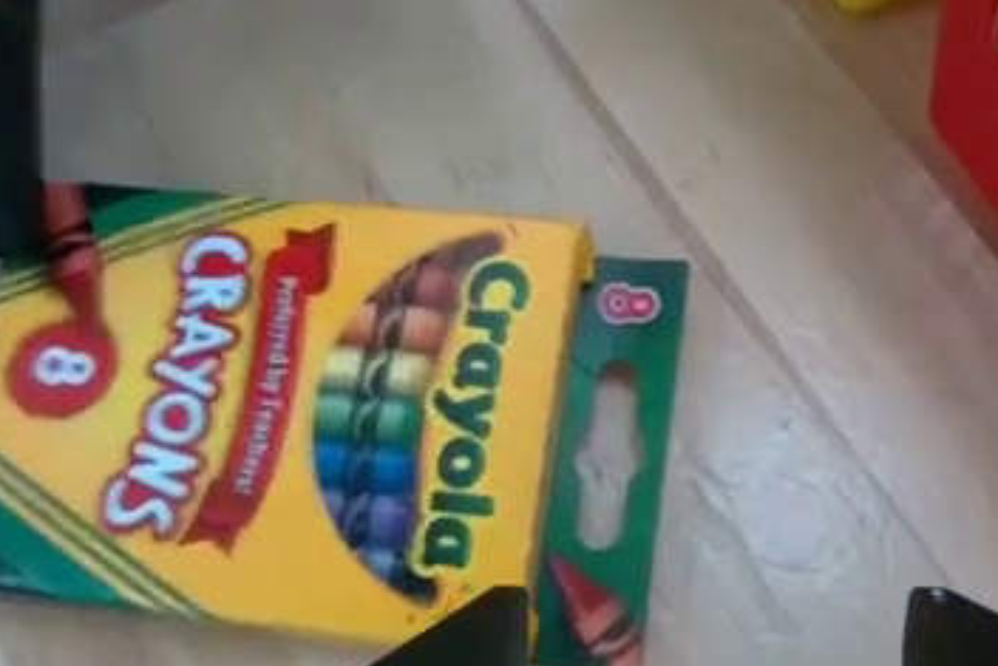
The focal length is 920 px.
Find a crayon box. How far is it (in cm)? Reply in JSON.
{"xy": [248, 432], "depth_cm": 14.4}
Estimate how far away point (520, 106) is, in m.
0.168
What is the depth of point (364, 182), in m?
0.163
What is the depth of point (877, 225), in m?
0.160
